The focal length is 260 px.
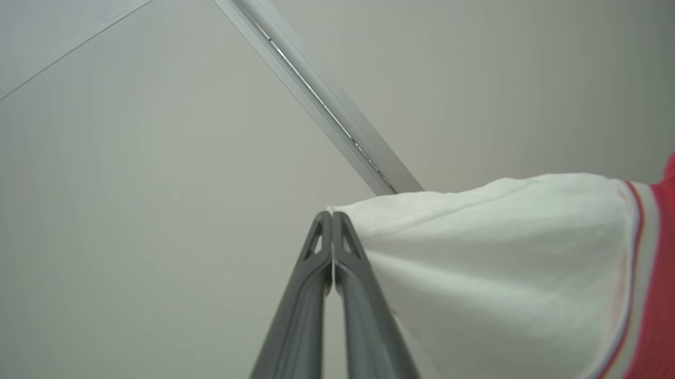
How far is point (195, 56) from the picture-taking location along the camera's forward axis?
0.378 m

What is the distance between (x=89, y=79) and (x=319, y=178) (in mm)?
355

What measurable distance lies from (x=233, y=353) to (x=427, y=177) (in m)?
0.408

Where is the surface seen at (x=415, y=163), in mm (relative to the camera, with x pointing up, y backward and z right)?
(66, -438, 135)

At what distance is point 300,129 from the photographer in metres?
0.409

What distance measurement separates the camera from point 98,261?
13.24 inches

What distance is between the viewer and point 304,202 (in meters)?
0.404

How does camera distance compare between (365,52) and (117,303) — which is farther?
(365,52)

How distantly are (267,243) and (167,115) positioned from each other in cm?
24.1

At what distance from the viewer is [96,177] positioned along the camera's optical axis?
0.345 meters

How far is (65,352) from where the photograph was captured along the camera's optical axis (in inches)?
12.40

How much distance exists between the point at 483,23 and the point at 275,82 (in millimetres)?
434

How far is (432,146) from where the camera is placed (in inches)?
17.61

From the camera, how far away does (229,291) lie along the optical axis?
36.8 cm

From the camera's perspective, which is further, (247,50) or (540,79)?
(540,79)

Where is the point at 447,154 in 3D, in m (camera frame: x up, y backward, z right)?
(0.085, -0.451, 0.197)

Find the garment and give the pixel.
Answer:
(501,262)
